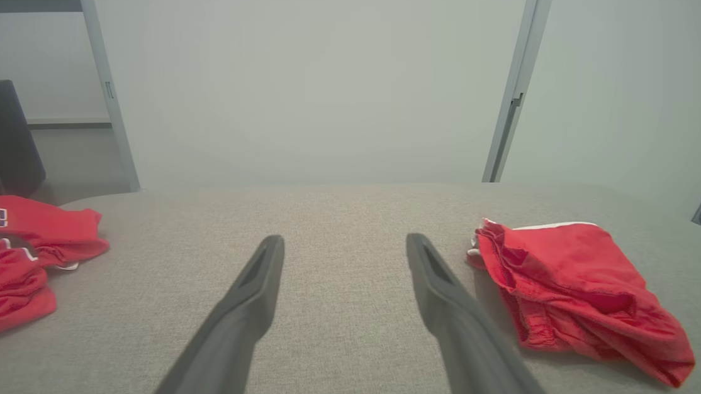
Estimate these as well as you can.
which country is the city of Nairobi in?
Nairobi is in Kenya.
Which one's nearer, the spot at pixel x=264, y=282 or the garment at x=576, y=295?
the spot at pixel x=264, y=282
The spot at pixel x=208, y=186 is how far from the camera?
roughly 0.811 meters
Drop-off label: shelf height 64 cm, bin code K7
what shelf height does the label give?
The label gives a shelf height of 64 cm.
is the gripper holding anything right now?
No, there is nothing between the gripper's fingers.
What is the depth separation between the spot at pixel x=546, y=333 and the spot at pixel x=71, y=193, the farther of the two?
roughly 1.154 meters
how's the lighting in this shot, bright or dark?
The scene is brightly and fairly evenly lit.
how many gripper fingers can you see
Two fingers
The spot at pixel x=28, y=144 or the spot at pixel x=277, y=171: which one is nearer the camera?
the spot at pixel x=277, y=171
